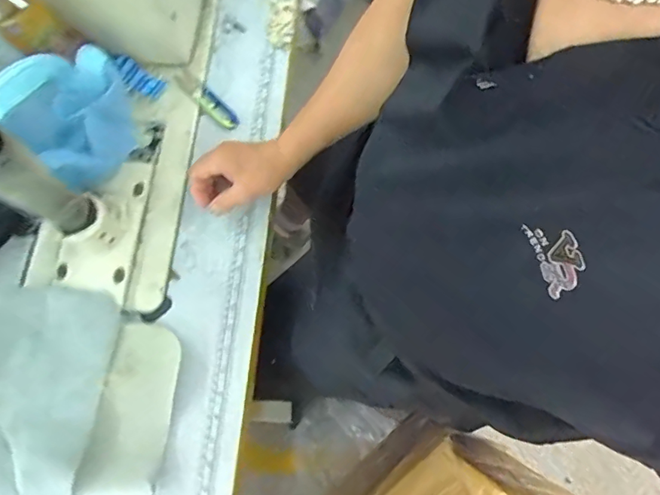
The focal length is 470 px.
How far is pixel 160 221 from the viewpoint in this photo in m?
0.596

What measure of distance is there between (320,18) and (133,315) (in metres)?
1.056

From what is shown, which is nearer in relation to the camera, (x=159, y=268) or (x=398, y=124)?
(x=398, y=124)

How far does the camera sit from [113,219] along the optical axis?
0.564 metres

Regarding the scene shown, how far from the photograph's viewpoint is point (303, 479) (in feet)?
3.862

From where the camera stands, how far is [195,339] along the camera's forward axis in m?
0.573

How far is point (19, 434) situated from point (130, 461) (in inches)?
4.72

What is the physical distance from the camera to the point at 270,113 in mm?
653

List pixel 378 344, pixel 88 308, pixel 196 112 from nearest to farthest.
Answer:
pixel 378 344 < pixel 88 308 < pixel 196 112

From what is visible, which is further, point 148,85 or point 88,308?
point 148,85

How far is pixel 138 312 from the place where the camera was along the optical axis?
58.9 centimetres

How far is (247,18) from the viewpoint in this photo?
69.6cm

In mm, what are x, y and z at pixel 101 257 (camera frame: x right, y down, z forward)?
(-282, 12, 590)

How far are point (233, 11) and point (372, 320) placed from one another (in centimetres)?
49.6

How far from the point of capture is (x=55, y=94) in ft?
1.838

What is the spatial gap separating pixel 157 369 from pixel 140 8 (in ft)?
1.329

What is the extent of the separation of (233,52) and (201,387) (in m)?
0.463

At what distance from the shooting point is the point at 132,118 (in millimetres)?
626

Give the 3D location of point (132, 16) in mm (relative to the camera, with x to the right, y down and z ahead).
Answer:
(-215, -253, 520)

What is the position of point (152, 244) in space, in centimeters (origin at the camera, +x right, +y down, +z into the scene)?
(-22.2, -0.3, 59.6)

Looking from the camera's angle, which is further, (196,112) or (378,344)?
(196,112)

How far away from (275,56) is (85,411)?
0.529 meters

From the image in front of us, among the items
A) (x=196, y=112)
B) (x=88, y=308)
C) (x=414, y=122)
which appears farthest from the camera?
(x=196, y=112)
